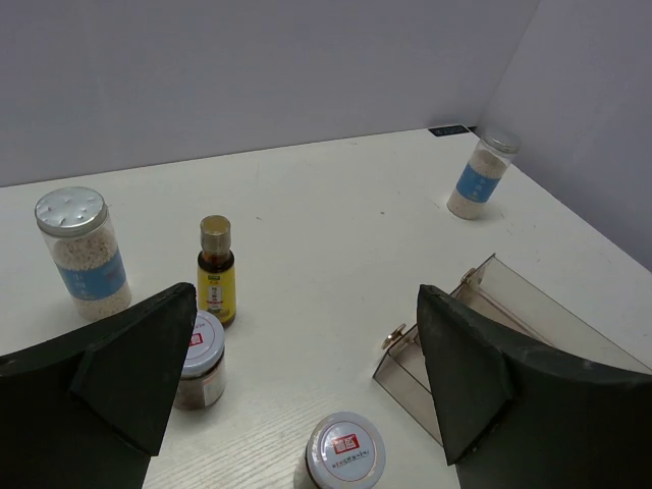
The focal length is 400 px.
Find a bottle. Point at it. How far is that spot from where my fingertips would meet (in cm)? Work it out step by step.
Where the fingertips would meet: pixel (303, 293), depth ≈ 14.9 cm
Bottle: pixel (216, 260), depth ≈ 38.9 cm
Ahead = object depth - fingertip depth = 38.9 - 14.9 = 24.0 cm
Right of the fingertips ≈ -9.4 cm
Down from the fingertips ≈ -0.5 cm
Straight-line distance = √(ahead² + right² + down²) = √(24.0² + (-9.4)² + (-0.5)²) = 25.8 cm
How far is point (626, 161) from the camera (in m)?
0.728
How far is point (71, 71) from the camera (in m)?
0.504
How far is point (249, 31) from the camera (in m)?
0.573
